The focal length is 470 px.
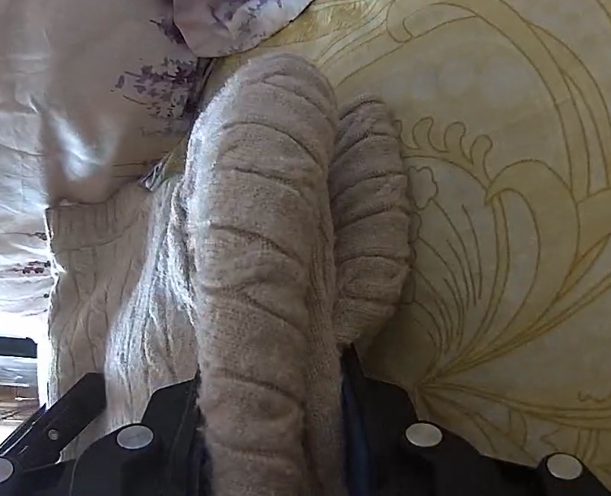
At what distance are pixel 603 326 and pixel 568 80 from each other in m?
0.058

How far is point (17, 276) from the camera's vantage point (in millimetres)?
325

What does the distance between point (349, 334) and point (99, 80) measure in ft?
0.548

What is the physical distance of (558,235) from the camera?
97 millimetres

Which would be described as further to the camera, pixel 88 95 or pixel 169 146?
pixel 169 146

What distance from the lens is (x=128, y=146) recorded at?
23.3 centimetres

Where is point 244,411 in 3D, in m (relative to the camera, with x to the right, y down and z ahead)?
(-0.012, 0.033, 0.089)

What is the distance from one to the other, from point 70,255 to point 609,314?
10.57 inches

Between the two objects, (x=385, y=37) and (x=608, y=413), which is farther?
(x=385, y=37)

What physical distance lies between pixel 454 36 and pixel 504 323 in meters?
0.081

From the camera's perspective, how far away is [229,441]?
0.087m

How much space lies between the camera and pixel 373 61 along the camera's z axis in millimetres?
147

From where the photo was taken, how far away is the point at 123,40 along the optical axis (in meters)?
0.193

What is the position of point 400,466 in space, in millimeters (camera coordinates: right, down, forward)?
(17, 39, 76)

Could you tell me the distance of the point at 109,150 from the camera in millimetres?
230

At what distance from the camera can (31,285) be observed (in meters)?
0.347

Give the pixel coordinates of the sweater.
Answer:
[265, 230]

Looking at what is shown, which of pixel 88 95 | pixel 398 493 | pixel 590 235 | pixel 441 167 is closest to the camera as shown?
pixel 398 493
